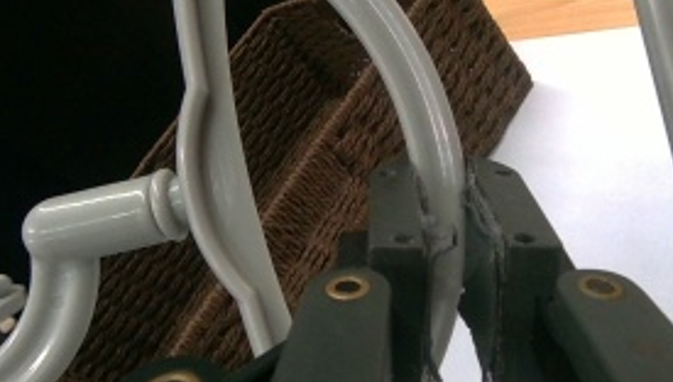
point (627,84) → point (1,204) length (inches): 32
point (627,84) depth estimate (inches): 12
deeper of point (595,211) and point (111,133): point (111,133)
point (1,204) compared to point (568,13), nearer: point (568,13)
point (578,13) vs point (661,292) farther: point (578,13)
